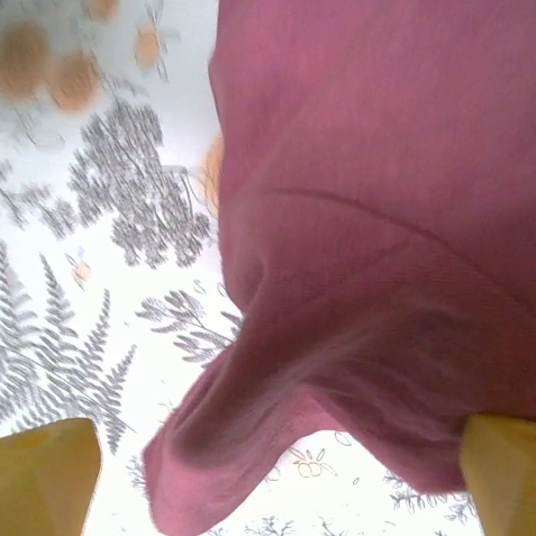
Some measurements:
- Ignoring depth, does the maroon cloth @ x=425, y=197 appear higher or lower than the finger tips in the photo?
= higher
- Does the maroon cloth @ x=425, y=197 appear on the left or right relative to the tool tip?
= right
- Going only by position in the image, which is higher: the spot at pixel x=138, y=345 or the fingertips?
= the spot at pixel x=138, y=345
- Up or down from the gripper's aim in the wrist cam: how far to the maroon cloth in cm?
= up 5.1
